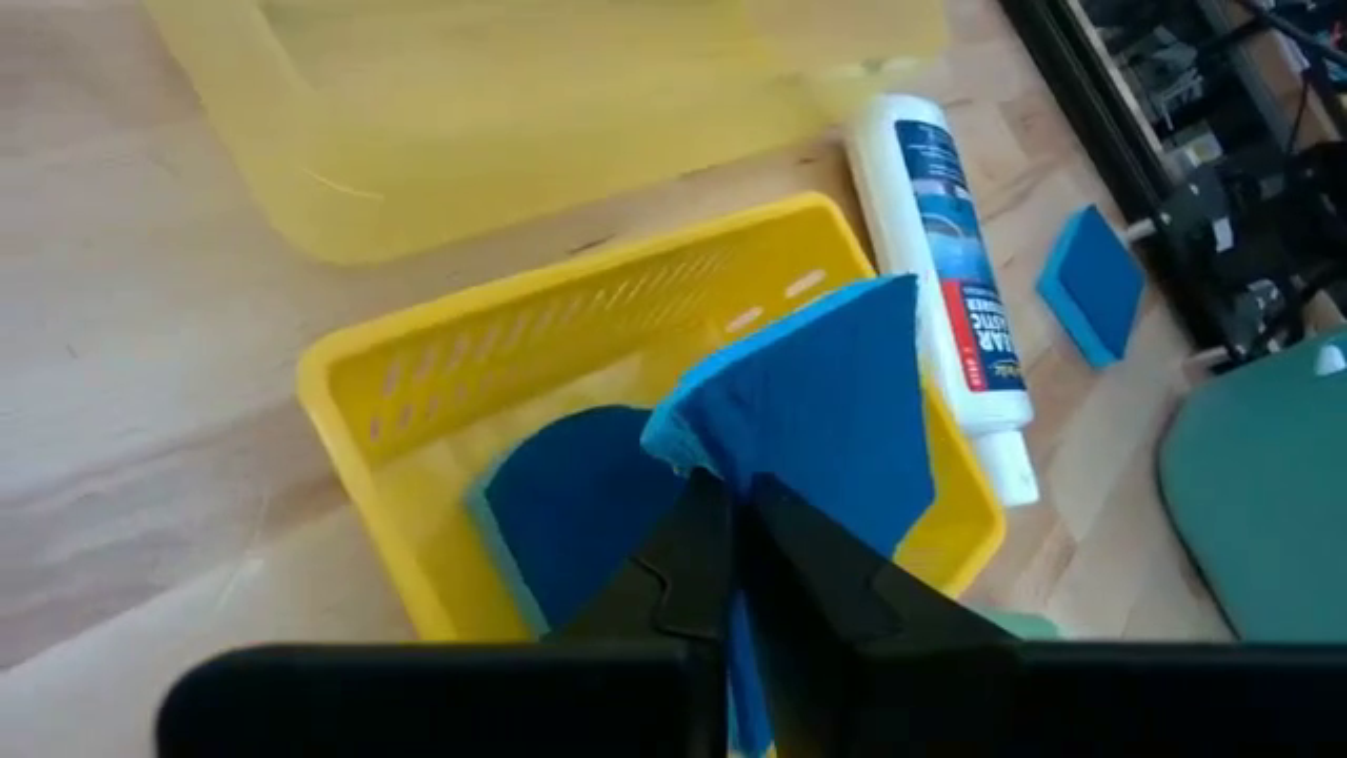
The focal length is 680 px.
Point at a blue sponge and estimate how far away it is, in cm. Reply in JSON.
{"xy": [1091, 281], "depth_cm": 40.2}
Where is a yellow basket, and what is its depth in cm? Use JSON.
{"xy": [443, 380], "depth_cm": 14.3}
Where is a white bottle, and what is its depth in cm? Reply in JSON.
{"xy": [899, 144], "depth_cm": 28.9}
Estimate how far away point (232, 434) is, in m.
0.148
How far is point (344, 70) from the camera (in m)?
0.189
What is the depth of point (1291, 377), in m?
0.368
